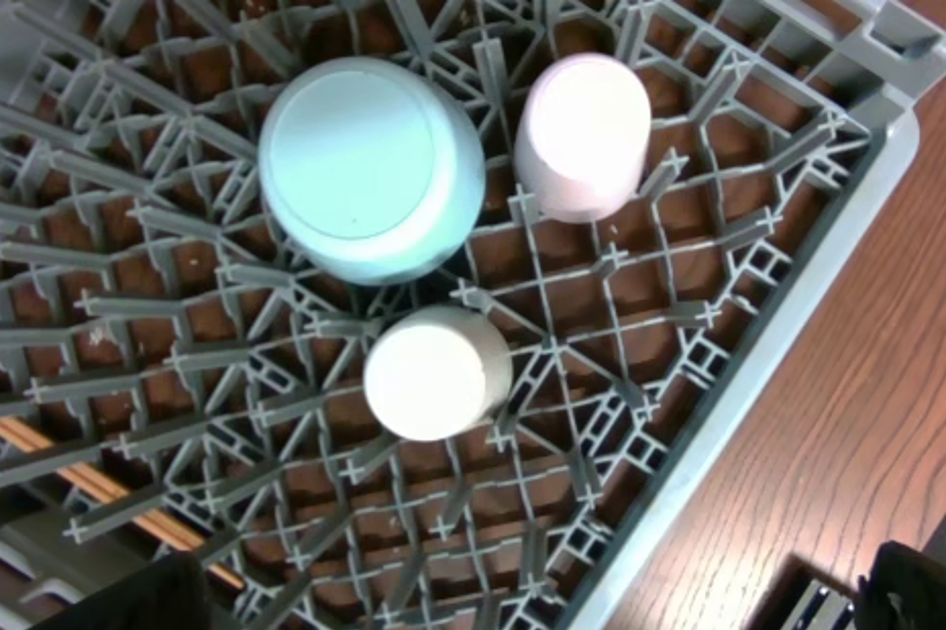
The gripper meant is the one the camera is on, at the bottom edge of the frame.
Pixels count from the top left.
<question>Tell me the sideways distance I'd have to cover to line up with the chopstick seen at (102, 488). Reply in plain English.</question>
<answer>Taken left-right from the claw, the chopstick seen at (102, 488) is located 26.7 centimeters to the left.</answer>
<question>Is the gripper lined up with the light-blue bowl seen at (370, 143) to within 3.4 centimeters? Yes or no?</question>
<answer>No</answer>
<question>How far ahead, along the approach direction, is the chopstick seen at (102, 488) from the gripper fingers? Reply in plain English.</question>
<answer>The approach depth from the fingertips to the chopstick seen at (102, 488) is about 27.0 centimeters.</answer>
<question>The light-blue bowl seen at (370, 143) is how far from the camera? Reply in plain English.</question>
<answer>The distance between the lens and the light-blue bowl seen at (370, 143) is 31.8 centimeters.</answer>
